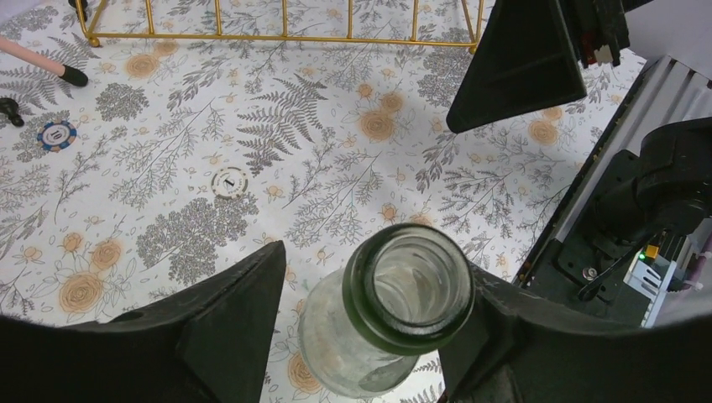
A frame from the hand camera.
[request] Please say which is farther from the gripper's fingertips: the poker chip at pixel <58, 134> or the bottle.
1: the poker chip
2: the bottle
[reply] 1
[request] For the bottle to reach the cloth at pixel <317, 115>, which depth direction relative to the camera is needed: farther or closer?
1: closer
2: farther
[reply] 2
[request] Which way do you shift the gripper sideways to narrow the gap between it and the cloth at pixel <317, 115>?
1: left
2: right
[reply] 1
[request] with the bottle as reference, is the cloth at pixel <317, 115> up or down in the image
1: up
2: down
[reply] 1
